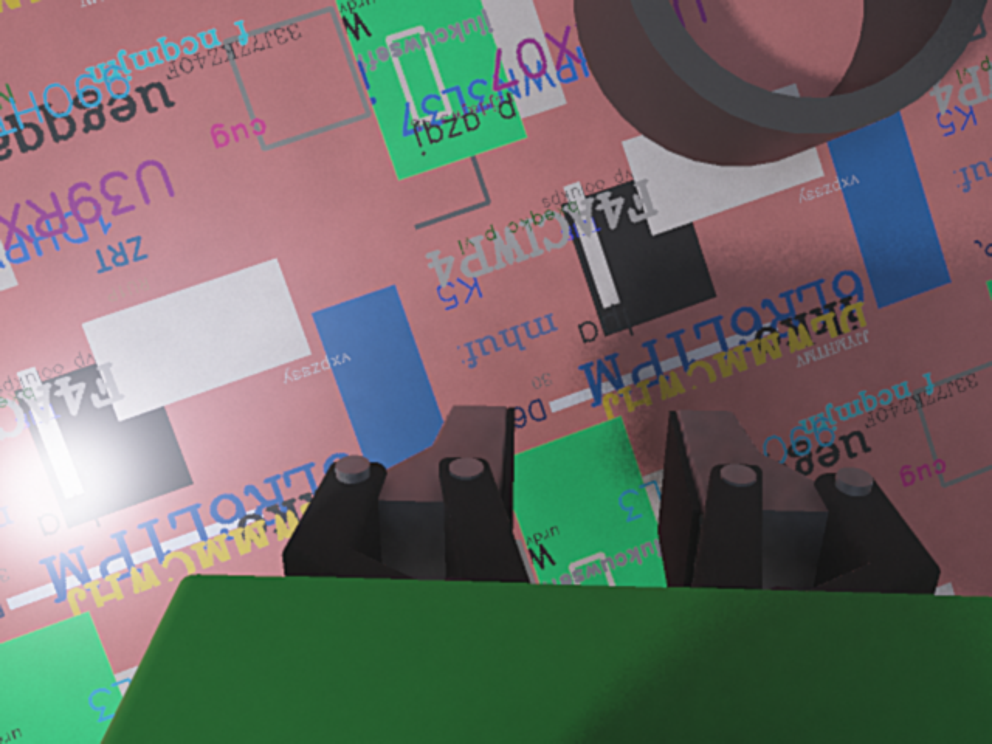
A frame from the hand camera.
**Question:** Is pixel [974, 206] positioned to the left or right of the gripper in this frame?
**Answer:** right

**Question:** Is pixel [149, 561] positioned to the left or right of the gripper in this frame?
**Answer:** left

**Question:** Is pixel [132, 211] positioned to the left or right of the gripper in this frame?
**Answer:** left

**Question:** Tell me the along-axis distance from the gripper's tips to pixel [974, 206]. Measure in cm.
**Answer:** 14.9 centimetres

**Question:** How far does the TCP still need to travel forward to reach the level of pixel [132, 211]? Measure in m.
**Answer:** 0.112 metres

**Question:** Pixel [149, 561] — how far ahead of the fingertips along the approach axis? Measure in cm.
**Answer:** 7.3 centimetres

